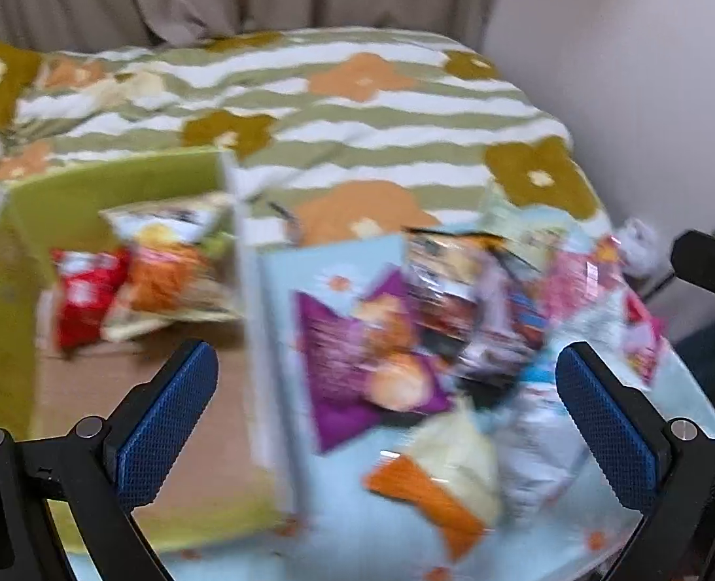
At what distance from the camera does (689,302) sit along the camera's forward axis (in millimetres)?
718

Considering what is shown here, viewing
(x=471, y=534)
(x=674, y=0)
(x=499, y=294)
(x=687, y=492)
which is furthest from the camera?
(x=674, y=0)

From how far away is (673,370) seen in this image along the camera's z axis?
0.966 ft

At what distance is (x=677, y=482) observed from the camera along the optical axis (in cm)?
5.1

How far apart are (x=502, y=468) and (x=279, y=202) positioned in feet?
1.789

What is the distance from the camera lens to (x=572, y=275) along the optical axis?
0.326 meters

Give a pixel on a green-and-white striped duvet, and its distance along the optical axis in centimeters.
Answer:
(391, 122), 78.9 centimeters

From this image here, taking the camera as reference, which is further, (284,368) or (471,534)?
(284,368)

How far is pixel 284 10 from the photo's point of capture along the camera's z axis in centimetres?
95.8

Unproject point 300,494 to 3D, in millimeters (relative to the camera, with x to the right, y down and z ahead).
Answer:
(-45, 157, 279)

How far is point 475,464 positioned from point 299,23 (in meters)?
1.214

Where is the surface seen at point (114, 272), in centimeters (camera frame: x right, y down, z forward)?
(-20.4, -0.8, 29.4)

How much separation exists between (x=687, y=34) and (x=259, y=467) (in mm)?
1063

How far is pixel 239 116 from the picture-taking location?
77.8 cm

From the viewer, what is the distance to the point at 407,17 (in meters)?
1.105

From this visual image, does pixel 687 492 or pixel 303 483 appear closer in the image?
pixel 687 492

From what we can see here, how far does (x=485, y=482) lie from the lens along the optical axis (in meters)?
0.250

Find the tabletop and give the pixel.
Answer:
(326,580)

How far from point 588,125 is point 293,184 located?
0.857 m
